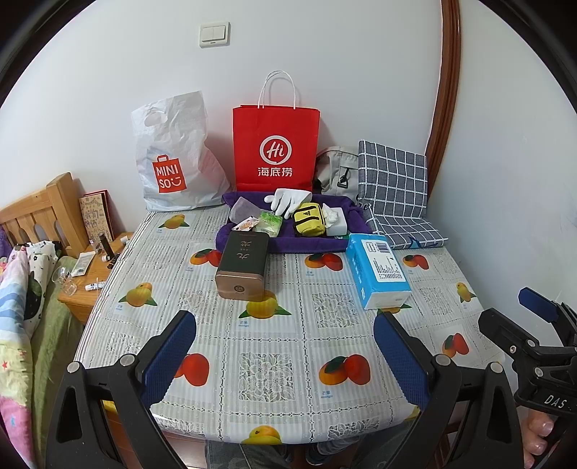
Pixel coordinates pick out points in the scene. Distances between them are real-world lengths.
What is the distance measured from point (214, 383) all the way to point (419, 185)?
29.20 inches

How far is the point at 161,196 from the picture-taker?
524mm

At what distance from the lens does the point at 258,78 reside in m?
0.50

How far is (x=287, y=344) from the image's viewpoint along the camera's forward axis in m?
0.32

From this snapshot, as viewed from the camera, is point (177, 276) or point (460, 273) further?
point (460, 273)

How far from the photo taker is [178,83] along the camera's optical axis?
47.2 cm

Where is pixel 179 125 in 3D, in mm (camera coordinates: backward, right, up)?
(-404, -241, 286)

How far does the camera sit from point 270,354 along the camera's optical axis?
310 millimetres

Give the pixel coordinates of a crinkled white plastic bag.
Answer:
[175, 159]

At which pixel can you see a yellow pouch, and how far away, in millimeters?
(308,224), 503 millimeters

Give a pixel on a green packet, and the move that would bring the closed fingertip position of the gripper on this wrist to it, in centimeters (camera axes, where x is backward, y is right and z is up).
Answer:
(269, 226), offset (-36.7, -3.5, 9.0)

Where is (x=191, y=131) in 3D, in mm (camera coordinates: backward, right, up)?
(-429, -217, 276)

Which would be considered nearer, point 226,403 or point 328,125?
point 226,403

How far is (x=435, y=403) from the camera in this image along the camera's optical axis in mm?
44

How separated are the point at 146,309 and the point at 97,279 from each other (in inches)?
17.35

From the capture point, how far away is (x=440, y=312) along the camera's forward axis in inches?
14.75

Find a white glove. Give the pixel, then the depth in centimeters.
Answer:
[287,200], 57.1 centimeters

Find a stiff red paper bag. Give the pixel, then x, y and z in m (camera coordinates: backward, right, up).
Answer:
(276,144), at (-0.542, -0.022, 0.281)

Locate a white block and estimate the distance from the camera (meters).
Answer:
[337, 224], 0.508 meters

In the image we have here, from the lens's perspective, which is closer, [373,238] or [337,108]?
[373,238]

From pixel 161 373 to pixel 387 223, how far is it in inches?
24.22

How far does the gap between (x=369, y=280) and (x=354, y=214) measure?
255 millimetres

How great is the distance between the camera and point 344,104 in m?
0.58
